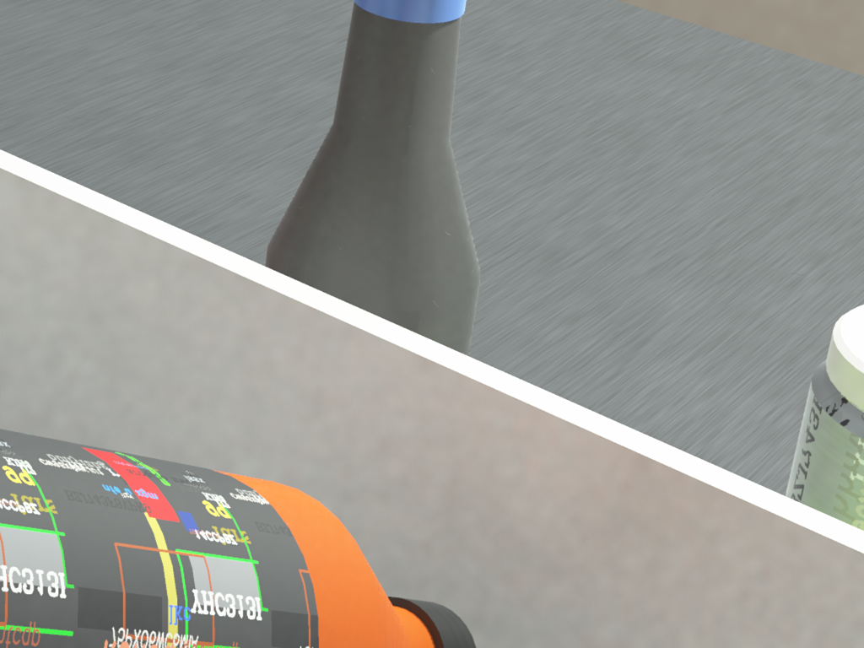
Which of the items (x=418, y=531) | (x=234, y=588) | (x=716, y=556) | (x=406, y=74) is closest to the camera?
(x=234, y=588)

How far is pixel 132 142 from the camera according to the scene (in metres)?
1.091

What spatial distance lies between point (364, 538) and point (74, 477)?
19.1 centimetres

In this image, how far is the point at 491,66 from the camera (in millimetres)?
1239

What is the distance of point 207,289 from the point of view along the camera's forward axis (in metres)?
0.598

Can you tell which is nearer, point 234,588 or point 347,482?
point 234,588

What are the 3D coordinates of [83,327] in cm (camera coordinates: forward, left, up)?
(62.8, 8.9, -0.1)

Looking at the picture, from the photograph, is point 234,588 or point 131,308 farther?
point 131,308

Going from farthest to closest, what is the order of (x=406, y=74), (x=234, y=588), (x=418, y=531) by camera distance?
(x=406, y=74) → (x=418, y=531) → (x=234, y=588)

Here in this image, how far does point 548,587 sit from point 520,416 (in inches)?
1.63

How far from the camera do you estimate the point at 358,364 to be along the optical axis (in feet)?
1.890

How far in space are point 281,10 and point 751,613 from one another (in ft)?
2.590

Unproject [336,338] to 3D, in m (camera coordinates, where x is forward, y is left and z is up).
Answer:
(0.578, 0.023, -0.003)

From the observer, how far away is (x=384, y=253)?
65.4cm

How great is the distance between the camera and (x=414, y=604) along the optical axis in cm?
52.0

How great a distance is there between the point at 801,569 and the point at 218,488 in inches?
5.52

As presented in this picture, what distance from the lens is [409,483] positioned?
0.578m

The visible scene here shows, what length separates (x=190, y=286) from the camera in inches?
23.65

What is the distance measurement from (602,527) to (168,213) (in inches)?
20.08

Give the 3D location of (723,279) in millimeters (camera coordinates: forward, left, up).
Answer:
(1041, -124, 19)

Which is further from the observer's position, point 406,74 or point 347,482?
point 406,74

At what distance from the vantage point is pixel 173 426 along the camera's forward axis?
2.030 feet

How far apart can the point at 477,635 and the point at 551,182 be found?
0.552 meters
